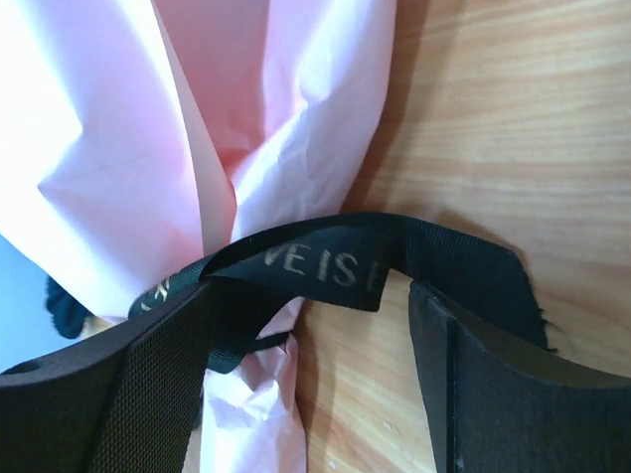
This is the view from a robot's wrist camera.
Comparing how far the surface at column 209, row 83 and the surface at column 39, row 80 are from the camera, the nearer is the surface at column 39, row 80.
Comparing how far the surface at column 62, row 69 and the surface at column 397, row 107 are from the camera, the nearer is the surface at column 62, row 69.
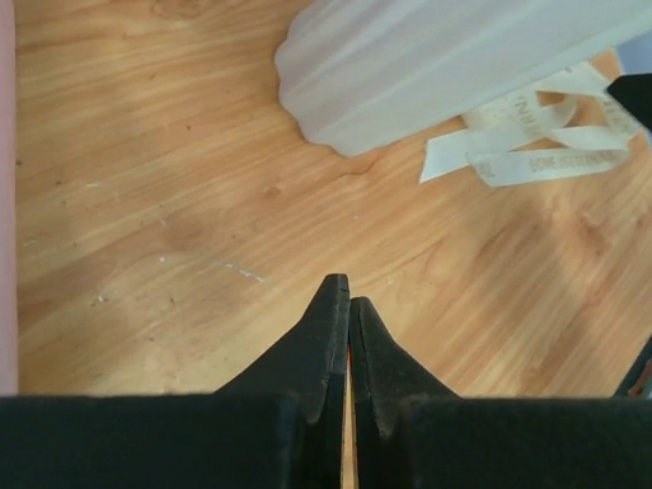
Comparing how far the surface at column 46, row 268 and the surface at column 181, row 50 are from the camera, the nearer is the surface at column 46, row 268.
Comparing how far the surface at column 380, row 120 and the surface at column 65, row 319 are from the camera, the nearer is the surface at column 65, row 319.
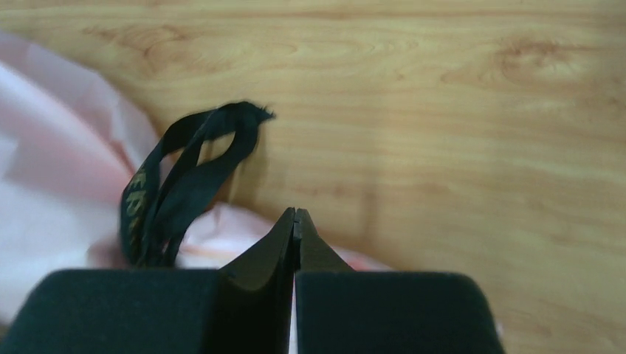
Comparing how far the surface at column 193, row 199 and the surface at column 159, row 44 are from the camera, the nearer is the surface at column 193, row 199.
